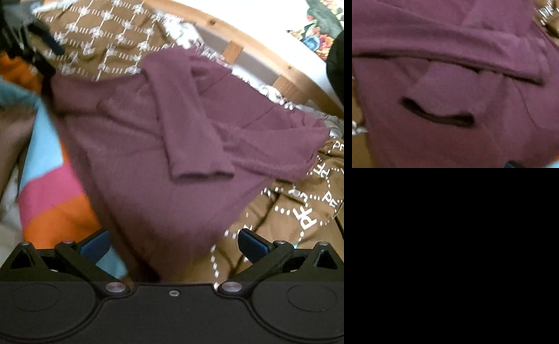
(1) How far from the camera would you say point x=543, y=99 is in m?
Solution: 0.294 metres
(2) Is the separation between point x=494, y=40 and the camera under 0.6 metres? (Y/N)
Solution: Y
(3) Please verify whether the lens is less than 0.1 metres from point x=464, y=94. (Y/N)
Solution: N
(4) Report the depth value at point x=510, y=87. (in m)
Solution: 0.292 metres
